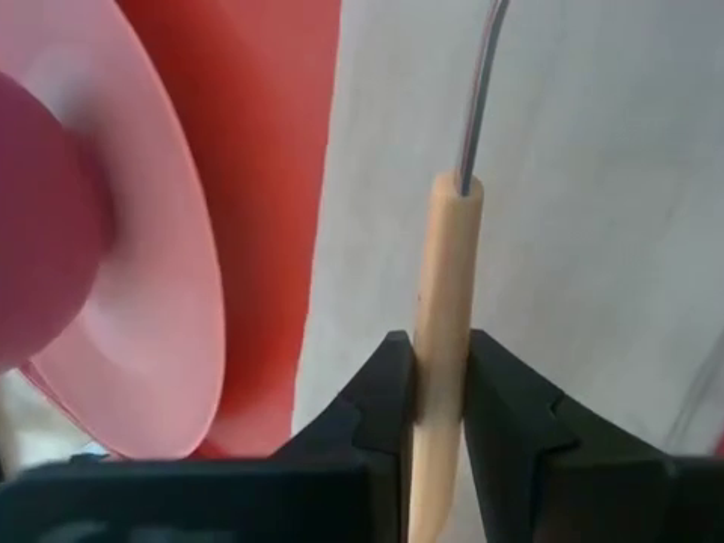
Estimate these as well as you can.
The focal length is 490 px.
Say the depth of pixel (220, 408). 24.0cm
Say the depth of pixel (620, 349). 11.3cm
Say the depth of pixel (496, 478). 7.7cm
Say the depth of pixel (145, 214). 22.4cm
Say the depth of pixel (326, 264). 16.4cm
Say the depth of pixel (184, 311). 22.7cm
